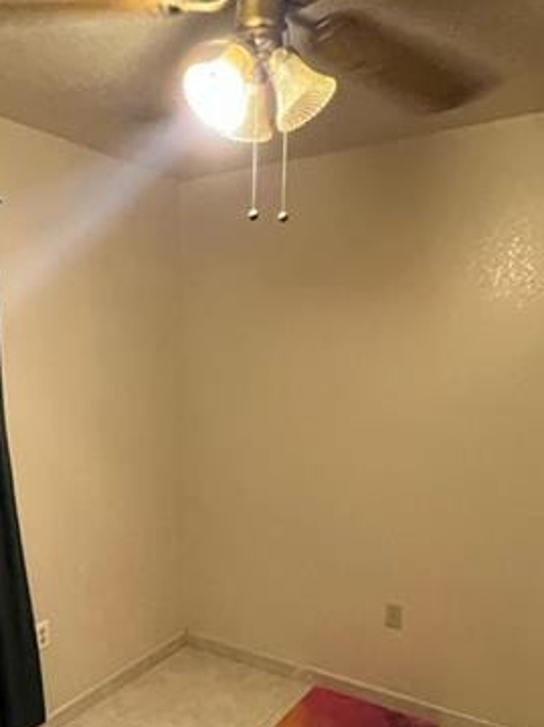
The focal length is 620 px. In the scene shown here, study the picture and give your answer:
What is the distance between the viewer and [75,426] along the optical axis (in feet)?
7.63

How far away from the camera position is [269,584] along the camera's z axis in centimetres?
269

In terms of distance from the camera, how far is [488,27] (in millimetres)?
1751

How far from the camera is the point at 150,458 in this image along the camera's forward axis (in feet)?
8.90

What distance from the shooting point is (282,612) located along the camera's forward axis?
2.66m

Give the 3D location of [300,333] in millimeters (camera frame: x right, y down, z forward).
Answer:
(97, -85, 2669)

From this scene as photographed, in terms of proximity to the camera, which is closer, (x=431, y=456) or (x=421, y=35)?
(x=421, y=35)

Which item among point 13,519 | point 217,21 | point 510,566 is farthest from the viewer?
point 510,566

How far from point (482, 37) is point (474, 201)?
26.0 inches

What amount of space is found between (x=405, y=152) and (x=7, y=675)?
2270mm

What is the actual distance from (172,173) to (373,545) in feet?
5.86

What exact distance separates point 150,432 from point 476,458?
133 centimetres

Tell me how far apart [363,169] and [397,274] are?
404 mm

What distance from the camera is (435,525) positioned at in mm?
2388

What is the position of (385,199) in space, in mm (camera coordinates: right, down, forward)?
(382, -538, 2524)

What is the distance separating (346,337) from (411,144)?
670mm

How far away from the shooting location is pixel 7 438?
1.98 meters

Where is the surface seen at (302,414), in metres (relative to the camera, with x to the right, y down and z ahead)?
(0.11, 0.24, 2.66)

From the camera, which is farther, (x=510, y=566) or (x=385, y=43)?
(x=510, y=566)

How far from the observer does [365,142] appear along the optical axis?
2.54 m

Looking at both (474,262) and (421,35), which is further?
(474,262)

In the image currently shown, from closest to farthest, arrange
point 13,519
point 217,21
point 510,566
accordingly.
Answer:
point 217,21 → point 13,519 → point 510,566

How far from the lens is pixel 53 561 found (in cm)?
218
